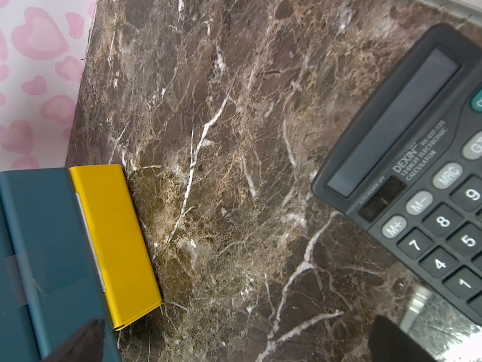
Width across the yellow lowest drawer at pixel (133, 295), please. In m, please.
=> ~0.064 m
Tell me how long the yellow lowest drawer at pixel (133, 295) is, end to end. In m, please.
=> ~0.201 m
Range to the yellow lowest drawer at pixel (133, 295) in m?
=> ~0.333 m
The calculator at pixel (465, 168) and the yellow lowest drawer at pixel (133, 295): distance in m?
=> ~0.347 m
